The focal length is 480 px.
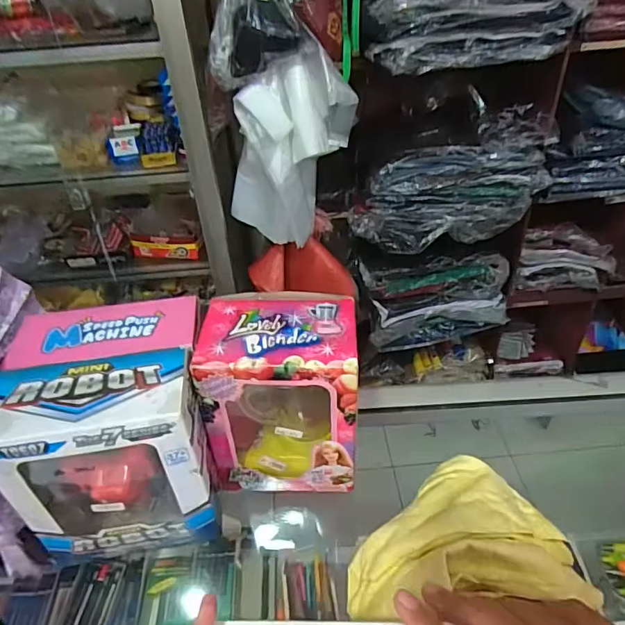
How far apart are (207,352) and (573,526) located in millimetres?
1214

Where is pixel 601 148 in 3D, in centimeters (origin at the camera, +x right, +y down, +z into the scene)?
(60.2, -34.3, 100.3)

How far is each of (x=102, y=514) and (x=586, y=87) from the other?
3.908 ft

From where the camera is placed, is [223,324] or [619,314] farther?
[619,314]

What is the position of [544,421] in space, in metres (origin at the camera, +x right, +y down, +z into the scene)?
(0.735, 0.346, 1.520)

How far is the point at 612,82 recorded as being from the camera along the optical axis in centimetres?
100.3

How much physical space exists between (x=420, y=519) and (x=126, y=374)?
215 millimetres

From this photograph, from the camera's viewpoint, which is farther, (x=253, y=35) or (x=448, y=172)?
(x=448, y=172)

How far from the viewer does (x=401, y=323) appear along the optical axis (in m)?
1.23

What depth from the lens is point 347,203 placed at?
1.11m

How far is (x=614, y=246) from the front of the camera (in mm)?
1196

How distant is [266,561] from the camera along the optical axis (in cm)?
55.2

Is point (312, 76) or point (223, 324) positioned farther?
point (312, 76)

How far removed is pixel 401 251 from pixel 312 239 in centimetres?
20.9

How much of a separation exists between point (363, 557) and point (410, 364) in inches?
47.01

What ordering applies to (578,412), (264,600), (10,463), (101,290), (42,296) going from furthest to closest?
(578,412) > (101,290) > (42,296) > (264,600) > (10,463)

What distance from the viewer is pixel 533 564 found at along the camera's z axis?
0.982 feet

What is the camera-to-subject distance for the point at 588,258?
1227 mm

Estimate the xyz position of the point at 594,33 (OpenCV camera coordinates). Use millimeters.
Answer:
(527, -521, 899)

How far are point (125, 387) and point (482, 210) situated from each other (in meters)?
0.94

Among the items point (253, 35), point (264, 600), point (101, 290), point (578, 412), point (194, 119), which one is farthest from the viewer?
point (578, 412)

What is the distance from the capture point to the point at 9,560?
554 mm

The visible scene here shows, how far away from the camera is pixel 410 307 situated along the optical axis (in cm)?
122.2
